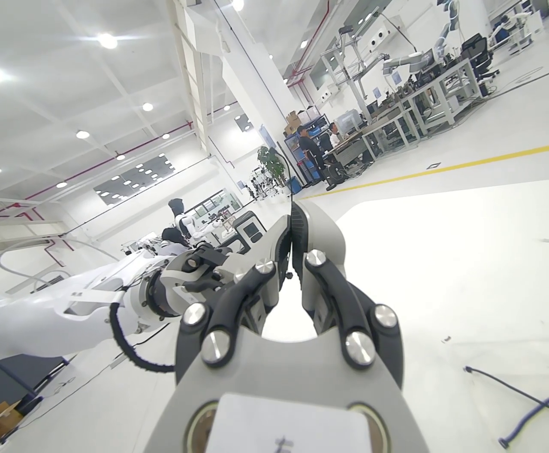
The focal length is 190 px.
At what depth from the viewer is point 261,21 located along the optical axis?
452.4 centimetres

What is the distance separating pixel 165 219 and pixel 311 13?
23.795 ft

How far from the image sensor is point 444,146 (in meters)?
2.694

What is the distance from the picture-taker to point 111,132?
518.1cm

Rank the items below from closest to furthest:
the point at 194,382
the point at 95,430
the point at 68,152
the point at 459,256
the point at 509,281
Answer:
the point at 194,382
the point at 509,281
the point at 459,256
the point at 95,430
the point at 68,152

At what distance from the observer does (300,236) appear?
11.1 cm

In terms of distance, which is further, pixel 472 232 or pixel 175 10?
pixel 175 10

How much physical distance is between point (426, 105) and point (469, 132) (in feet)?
4.271

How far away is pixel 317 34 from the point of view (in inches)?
224.38

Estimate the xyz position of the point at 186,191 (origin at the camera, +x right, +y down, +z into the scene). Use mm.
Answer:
(-3458, -678, 6316)

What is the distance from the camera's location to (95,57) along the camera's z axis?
3675 millimetres

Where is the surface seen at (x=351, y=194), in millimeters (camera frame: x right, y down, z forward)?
(1022, -294, 3226)

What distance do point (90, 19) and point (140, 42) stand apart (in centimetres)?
85.5

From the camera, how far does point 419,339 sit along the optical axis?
0.836ft

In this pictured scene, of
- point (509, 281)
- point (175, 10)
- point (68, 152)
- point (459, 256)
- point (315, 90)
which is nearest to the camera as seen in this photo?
point (509, 281)

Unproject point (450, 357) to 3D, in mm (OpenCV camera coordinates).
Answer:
(185, 169, 221)

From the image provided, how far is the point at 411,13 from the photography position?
13.743ft

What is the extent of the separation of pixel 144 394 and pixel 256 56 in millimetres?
5865

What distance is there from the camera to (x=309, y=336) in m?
0.353

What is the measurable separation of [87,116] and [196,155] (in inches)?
104.11

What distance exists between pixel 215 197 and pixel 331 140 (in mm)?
4179

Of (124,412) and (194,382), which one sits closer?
(194,382)

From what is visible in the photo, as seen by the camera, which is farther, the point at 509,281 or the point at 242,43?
the point at 242,43
